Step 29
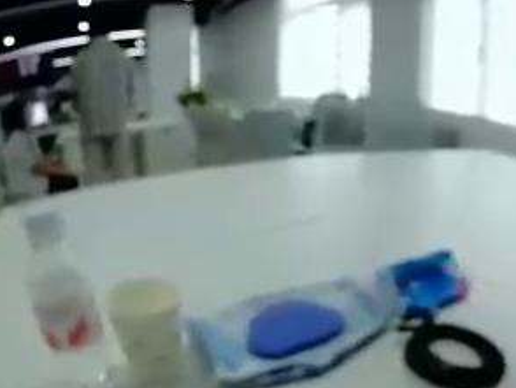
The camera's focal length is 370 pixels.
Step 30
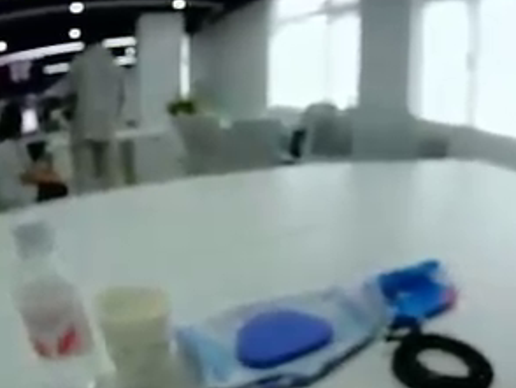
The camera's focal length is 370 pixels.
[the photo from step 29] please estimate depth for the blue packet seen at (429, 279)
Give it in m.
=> 0.45
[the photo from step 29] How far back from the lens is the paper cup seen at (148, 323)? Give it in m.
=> 0.29
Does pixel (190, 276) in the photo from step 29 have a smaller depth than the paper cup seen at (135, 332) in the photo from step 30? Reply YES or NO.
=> NO
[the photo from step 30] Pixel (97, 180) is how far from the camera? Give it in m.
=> 2.81
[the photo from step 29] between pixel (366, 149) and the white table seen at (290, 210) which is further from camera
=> pixel (366, 149)
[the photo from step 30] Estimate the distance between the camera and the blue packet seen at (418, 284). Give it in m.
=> 0.45
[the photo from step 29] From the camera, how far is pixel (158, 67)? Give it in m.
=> 5.55
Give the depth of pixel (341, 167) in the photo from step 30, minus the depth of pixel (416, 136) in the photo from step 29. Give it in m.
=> -0.33
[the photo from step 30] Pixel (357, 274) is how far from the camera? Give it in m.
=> 0.54
